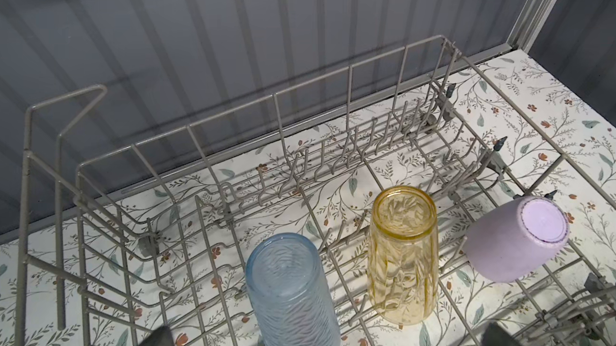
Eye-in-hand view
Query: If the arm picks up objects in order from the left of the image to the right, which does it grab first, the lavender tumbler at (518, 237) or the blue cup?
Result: the blue cup
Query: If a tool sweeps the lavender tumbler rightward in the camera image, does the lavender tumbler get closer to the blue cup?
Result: no
